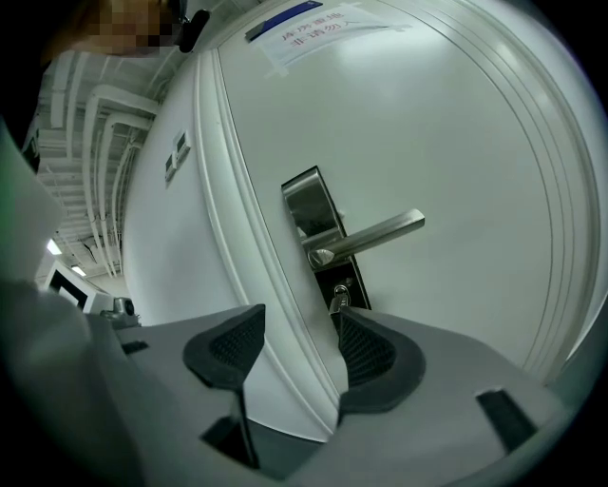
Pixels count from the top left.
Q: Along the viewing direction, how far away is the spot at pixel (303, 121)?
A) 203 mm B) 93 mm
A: A
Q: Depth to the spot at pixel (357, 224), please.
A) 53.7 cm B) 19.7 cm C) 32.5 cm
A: B
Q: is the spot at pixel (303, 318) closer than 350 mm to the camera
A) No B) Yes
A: B
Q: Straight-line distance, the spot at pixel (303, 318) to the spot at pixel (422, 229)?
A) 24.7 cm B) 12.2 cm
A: A
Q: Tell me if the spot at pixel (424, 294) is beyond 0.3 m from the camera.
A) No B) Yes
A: A
